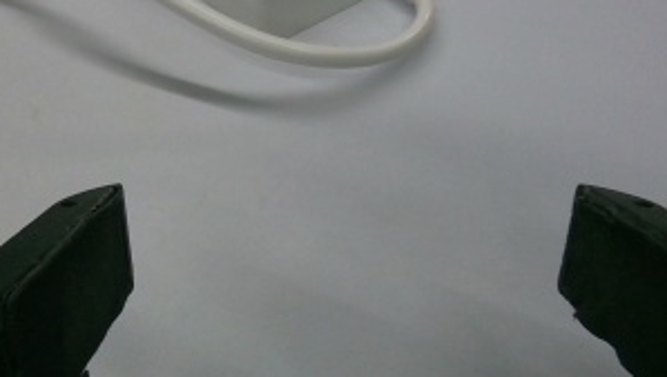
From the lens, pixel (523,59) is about 18 cm away.
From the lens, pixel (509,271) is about 13 cm away.
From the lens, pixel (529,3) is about 20 cm away.
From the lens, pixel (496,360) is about 12 cm away.
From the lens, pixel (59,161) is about 15 cm away.
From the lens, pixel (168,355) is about 12 cm away.
